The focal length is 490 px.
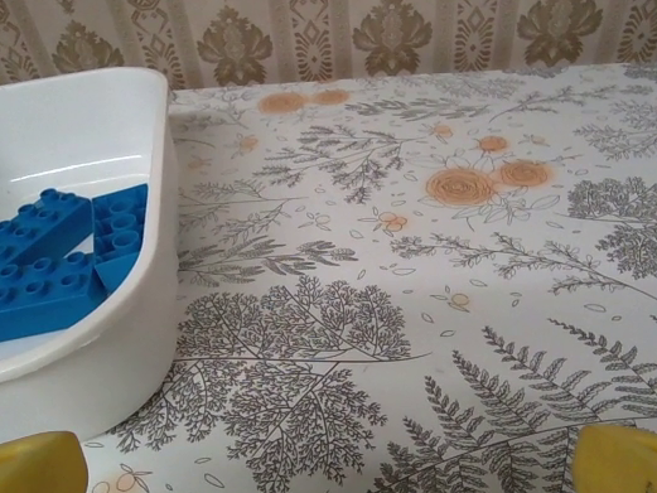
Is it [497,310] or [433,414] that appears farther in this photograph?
[497,310]

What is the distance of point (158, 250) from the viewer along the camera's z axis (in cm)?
17.7

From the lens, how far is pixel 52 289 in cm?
22.7

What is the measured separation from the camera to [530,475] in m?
0.17

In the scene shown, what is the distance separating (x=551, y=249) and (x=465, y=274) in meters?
0.05

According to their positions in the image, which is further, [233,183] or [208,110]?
[208,110]

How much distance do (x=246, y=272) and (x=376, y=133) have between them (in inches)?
6.22

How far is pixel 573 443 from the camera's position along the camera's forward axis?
17.4cm

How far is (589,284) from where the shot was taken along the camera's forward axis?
23.1 cm

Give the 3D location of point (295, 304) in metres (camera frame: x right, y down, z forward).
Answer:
(-0.016, 0.028, 0.237)

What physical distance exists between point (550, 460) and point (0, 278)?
250 millimetres

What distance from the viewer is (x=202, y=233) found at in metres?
0.28

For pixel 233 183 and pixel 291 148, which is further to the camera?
pixel 291 148

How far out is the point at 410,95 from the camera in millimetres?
398

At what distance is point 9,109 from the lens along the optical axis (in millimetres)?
314

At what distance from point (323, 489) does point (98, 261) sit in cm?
15.1

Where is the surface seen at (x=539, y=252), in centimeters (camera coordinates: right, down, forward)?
(10.7, 0.3, 25.0)
